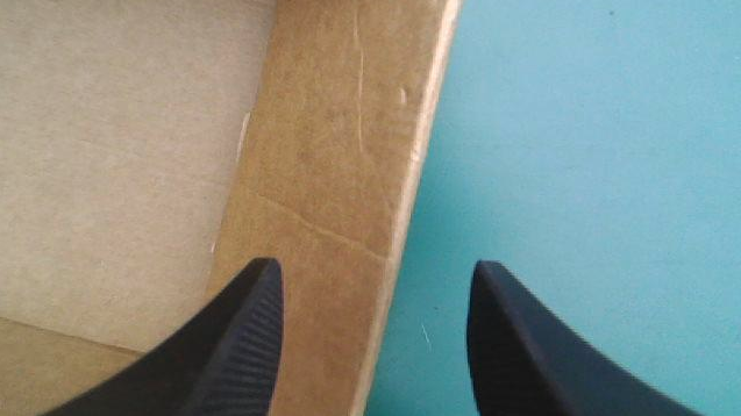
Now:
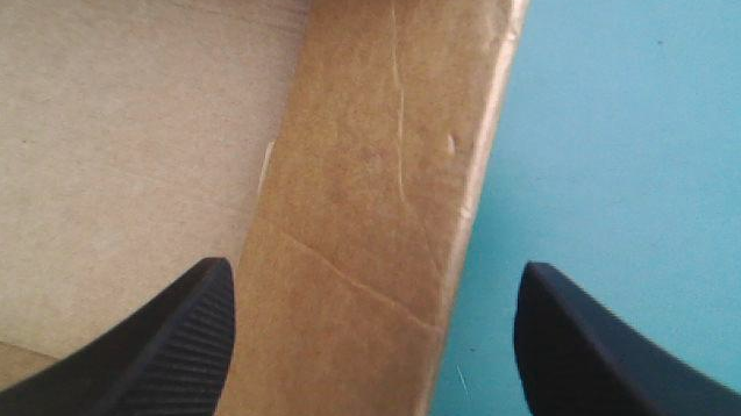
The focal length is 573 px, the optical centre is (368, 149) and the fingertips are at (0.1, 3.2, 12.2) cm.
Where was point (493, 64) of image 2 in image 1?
[441, 18]
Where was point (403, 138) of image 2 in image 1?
[362, 96]
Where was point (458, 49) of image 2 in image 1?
[410, 6]
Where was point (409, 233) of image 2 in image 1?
[367, 180]
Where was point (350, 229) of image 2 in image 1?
[317, 184]
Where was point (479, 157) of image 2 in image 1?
[427, 105]
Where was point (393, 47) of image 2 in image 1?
[354, 11]
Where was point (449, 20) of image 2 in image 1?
out of view
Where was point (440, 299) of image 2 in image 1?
[392, 233]
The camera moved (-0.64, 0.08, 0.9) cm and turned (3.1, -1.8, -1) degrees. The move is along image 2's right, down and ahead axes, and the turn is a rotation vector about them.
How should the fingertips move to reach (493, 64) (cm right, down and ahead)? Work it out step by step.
Same point in image 1: (441, 18)
Lens distortion: small
With the camera's turn undone = (441, 18) rotated by (-3.1, 1.8, 1) degrees = (460, 51)
Shift in x = 460 - 493 = -33 px
Pixels from centre = 460 - 368 = 92 px
Depth = (focal length * move right - pixels from centre * move ahead) / shift = (573 * (-0.64) - 92 * 0.9) / (-33) = (-366.72 - 82.8) / (-33) = -449.52 / (-33) = 13.6 cm
Right of the camera = (x - centre x) * depth / focal length = (493 - 368) * 13.6 / 573 = 3.0 cm
Down from the camera = (y - centre y) * depth / focal length = (64 - 149) * 13.6 / 573 = -2.0 cm
From the fingertips = (right, down, depth) - fingertips = (3.0, -2.0, 13.6) - (0.1, 3.2, 12.2) = (2.9, -5.2, 1.4) cm
Is that point where the fingertips would close? no
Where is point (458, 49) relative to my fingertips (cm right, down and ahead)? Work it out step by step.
Same point in image 1: (410, 6)
Lens distortion: small
With the camera's turn undone = (410, 6) rotated by (-3.1, 1.8, 1) degrees = (430, 39)
Shift in x = 430 - 458 = -28 px
Pixels from centre = 430 - 368 = 62 px
Depth = (focal length * move right - pixels from centre * move ahead) / shift = (573 * (-0.64) - 62 * 0.9) / (-28) = (-366.72 - 55.8) / (-28) = -422.52 / (-28) = 15.1 cm
Right of the camera = (x - centre x) * depth / focal length = (458 - 368) * 15.1 / 573 = 2.4 cm
Down from the camera = (y - centre y) * depth / focal length = (49 - 149) * 15.1 / 573 = -2.6 cm
From the fingertips = (right, down, depth) - fingertips = (2.4, -2.6, 15.1) - (0.1, 3.2, 12.2) = (2.3, -5.8, 2.9) cm
Is that point where the fingertips would close? no
